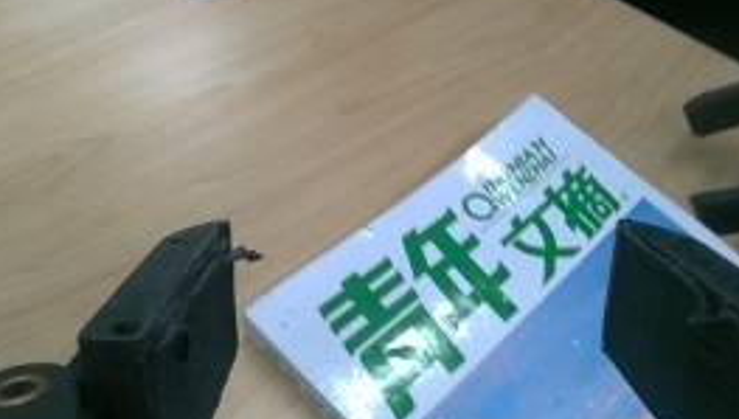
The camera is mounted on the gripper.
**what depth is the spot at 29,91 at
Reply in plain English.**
As far as I can tell, the spot at 29,91 is 305 millimeters from the camera.

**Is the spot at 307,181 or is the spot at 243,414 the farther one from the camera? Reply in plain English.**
Measured from the camera, the farther of the spot at 307,181 and the spot at 243,414 is the spot at 307,181.

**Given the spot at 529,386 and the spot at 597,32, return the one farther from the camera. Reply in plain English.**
Comparing the spot at 597,32 and the spot at 529,386, the more distant object is the spot at 597,32.

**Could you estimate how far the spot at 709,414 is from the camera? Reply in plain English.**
The distance between the lens and the spot at 709,414 is 75 millimeters.

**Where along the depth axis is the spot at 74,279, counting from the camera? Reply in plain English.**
The distance between the lens and the spot at 74,279 is 237 millimeters.

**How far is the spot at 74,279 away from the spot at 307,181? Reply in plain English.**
The segment joining the spot at 74,279 and the spot at 307,181 has a length of 113 millimeters.

